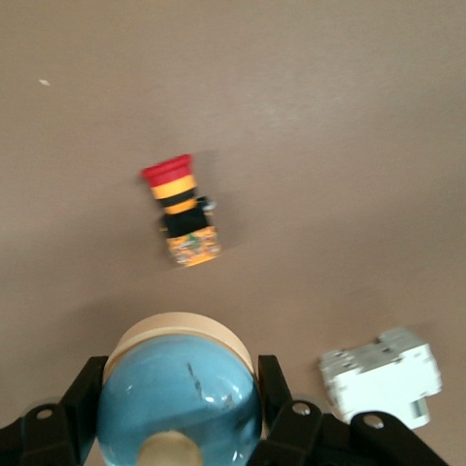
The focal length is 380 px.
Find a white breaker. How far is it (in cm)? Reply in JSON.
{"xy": [378, 376], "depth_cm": 28.4}
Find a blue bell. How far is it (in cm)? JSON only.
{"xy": [180, 398], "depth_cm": 11.6}
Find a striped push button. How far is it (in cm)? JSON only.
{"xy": [183, 216], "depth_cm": 26.7}
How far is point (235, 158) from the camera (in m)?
0.289
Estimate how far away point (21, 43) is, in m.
0.270
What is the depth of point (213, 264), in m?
0.301
